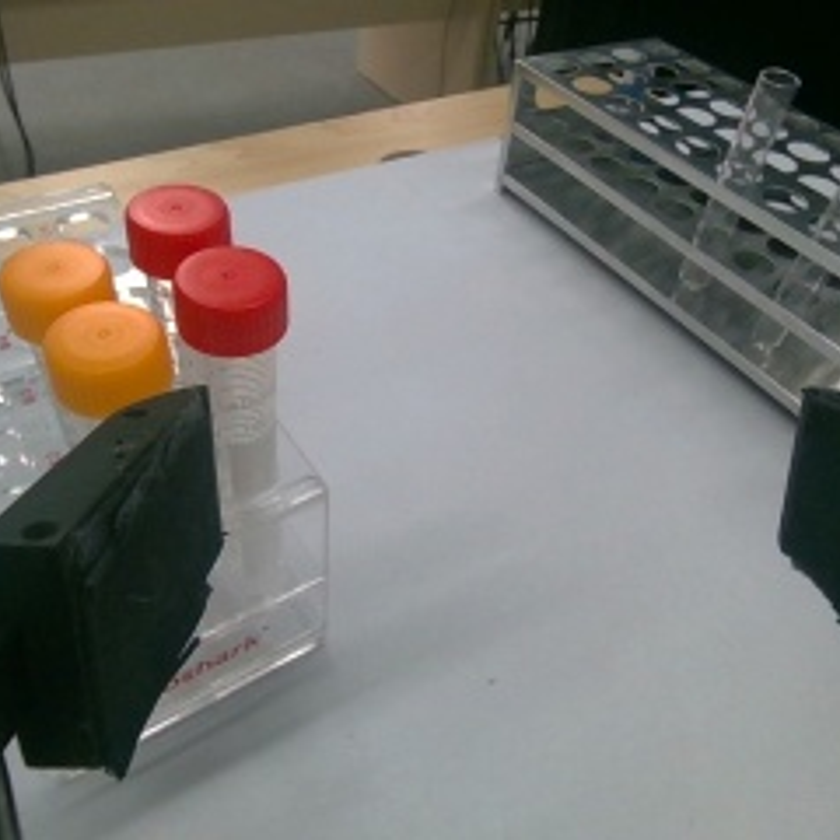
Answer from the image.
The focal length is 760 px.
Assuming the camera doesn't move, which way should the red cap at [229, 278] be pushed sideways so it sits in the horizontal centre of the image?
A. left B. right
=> B
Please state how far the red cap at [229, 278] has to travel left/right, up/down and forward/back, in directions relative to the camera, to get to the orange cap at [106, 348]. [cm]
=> Left 1.9 cm, down 1.4 cm, back 0.8 cm.
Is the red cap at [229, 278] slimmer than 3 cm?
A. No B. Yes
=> B
